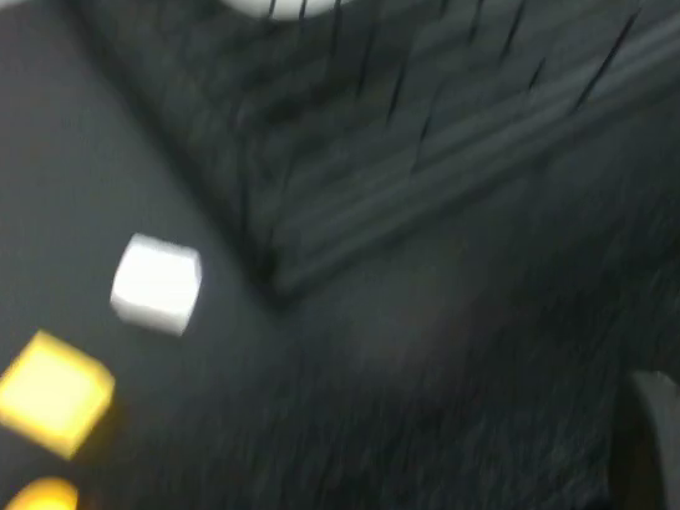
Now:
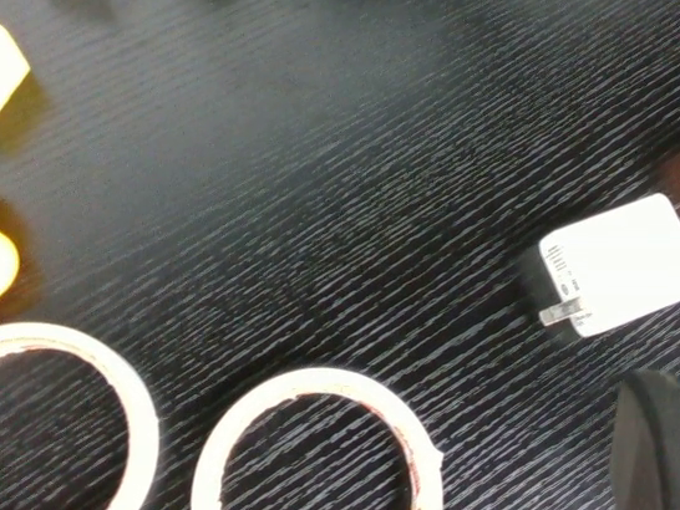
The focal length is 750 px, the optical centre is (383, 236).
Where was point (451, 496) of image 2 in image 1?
out of view
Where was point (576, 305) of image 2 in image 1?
out of view
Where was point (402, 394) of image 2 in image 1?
out of view
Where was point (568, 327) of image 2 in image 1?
out of view
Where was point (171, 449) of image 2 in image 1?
out of view
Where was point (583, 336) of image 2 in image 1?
out of view
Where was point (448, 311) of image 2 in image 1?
out of view
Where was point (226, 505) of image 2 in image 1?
out of view
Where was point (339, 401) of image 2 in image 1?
out of view
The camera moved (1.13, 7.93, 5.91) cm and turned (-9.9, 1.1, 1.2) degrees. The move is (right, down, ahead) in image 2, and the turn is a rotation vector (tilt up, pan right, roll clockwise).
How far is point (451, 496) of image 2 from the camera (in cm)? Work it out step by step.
Same point in image 1: out of view, so can't triangulate
Depth by eye: about 30.6 cm
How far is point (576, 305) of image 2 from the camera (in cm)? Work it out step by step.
Same point in image 1: out of view, so can't triangulate
Depth by eye: about 31.3 cm
